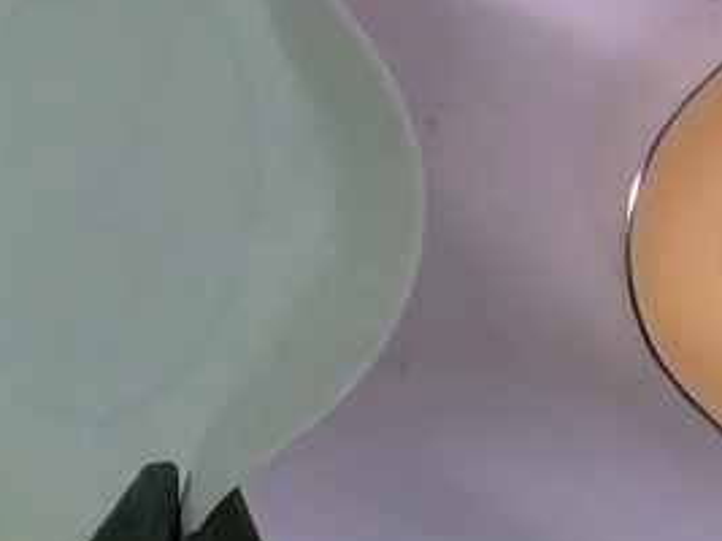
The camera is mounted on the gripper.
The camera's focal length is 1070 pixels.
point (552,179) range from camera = 28 centimeters
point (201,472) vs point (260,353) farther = Point (260,353)
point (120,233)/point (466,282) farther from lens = Point (466,282)
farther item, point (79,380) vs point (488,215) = Point (488,215)
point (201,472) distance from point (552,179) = 16 centimeters
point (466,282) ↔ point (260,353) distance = 10 centimeters
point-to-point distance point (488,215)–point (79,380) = 12 centimeters
